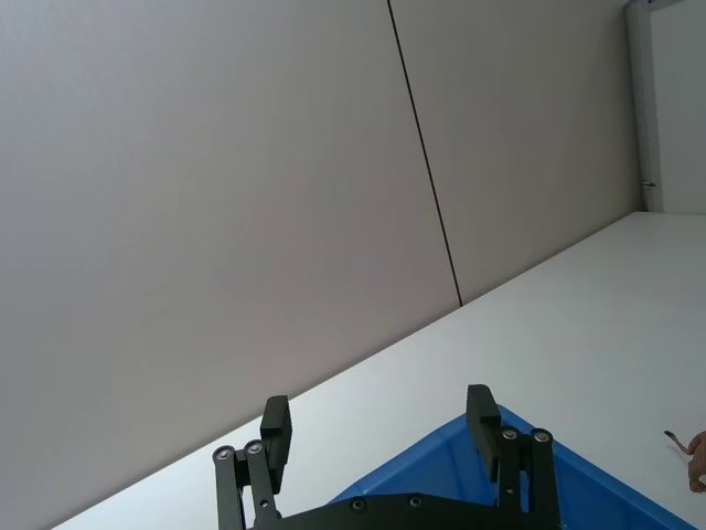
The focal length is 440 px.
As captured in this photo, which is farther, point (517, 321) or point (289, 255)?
point (517, 321)

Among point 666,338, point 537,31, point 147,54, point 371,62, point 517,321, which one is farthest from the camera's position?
point 537,31

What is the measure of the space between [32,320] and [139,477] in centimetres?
20.8

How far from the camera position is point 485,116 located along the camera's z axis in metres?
0.626

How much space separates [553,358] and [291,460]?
30.4 cm

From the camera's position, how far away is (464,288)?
661 millimetres

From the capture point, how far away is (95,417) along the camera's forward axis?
451 mm

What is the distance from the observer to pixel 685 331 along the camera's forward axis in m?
0.463

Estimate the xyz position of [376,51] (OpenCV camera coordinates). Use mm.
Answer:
(27, -259, 541)

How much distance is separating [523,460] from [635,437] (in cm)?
28.5

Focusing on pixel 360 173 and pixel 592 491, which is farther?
pixel 360 173

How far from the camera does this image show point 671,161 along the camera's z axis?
708 mm

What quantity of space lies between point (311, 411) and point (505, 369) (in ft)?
0.750

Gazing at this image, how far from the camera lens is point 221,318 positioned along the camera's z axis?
50.0cm

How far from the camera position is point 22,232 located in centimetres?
39.9

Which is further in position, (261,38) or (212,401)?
(212,401)

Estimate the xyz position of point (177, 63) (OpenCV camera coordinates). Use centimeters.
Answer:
(-18.3, -20.0, 44.3)

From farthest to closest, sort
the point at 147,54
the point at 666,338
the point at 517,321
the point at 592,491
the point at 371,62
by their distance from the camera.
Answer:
the point at 517,321, the point at 371,62, the point at 666,338, the point at 147,54, the point at 592,491

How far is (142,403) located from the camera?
0.472m

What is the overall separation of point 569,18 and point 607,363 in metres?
0.529

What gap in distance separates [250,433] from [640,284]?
53.3cm

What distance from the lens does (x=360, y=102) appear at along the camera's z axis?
1.773 feet

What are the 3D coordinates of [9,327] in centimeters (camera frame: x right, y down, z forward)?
(-32.4, 6.5, 40.4)
